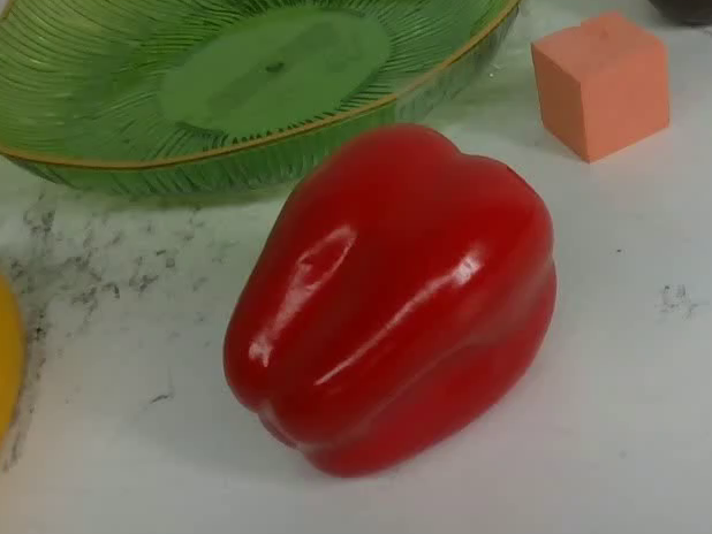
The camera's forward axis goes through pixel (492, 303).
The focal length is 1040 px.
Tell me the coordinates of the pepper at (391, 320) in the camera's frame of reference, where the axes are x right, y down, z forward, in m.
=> (-0.025, 0.004, 0.253)
